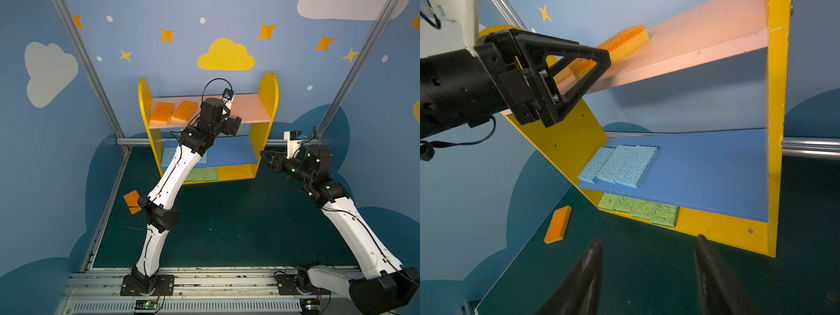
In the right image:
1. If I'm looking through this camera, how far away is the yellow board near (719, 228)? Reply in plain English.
In camera coordinates, the yellow board near (719, 228) has a depth of 16.2 in.
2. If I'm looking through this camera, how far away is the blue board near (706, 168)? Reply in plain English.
In camera coordinates, the blue board near (706, 168) has a depth of 14.8 in.
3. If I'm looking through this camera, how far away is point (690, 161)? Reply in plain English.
In camera coordinates, point (690, 161) has a depth of 16.0 in.
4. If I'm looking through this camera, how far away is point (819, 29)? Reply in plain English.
In camera coordinates, point (819, 29) has a depth of 10.2 in.
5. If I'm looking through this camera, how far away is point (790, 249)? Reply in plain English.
In camera coordinates, point (790, 249) has a depth of 13.1 in.
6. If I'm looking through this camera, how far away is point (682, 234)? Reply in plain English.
In camera coordinates, point (682, 234) has a depth of 18.0 in.
